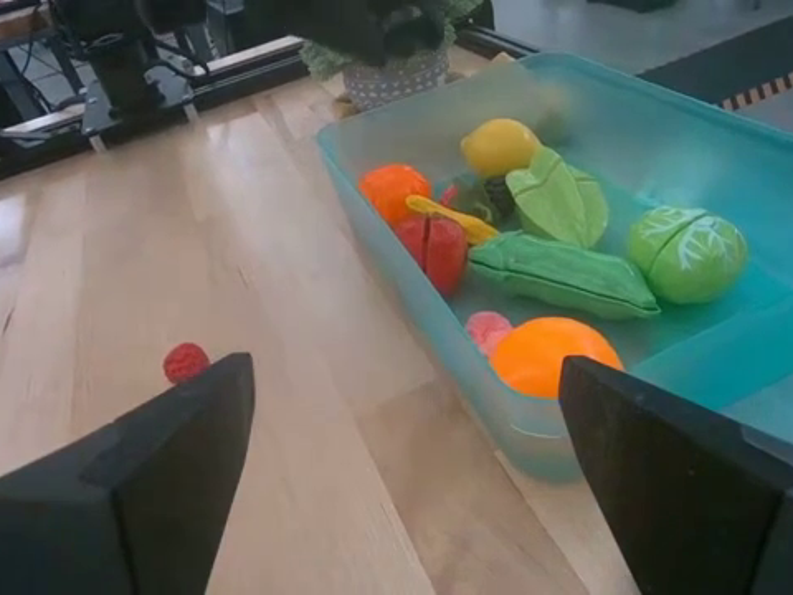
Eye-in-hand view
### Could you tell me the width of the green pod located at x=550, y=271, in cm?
3 cm

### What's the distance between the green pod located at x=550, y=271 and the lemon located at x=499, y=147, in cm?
12 cm

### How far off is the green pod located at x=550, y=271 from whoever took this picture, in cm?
27 cm

